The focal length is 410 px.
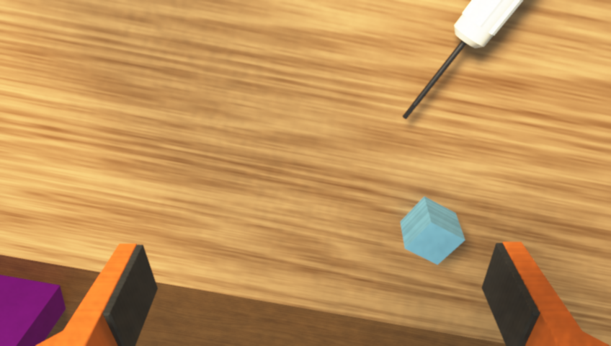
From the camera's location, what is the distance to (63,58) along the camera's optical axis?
25.4 cm

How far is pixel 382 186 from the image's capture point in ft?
0.95

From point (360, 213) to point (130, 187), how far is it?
17.2 cm

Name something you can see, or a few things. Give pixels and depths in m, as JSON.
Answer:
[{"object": "screwdriver", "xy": [473, 32], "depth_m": 0.209}, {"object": "cube", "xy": [431, 231], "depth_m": 0.272}]

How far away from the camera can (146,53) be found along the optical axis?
24.8cm

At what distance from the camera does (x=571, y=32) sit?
223 mm

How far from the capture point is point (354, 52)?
238 millimetres

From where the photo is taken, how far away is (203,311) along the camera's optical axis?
1.62m

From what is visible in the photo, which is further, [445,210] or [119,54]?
[445,210]

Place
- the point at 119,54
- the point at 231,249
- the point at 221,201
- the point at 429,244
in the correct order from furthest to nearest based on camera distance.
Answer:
the point at 231,249 > the point at 221,201 > the point at 429,244 > the point at 119,54

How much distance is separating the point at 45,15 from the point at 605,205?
0.38 meters

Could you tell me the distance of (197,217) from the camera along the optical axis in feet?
1.05

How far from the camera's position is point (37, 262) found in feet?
5.03

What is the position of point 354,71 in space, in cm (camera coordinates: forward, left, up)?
(24.5, -2.9, 6.0)

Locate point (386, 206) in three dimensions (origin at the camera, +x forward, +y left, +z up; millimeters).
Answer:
(299, -59, -24)

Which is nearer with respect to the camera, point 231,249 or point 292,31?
point 292,31

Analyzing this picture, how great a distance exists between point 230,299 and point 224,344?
30.0 cm

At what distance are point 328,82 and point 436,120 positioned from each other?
72 millimetres
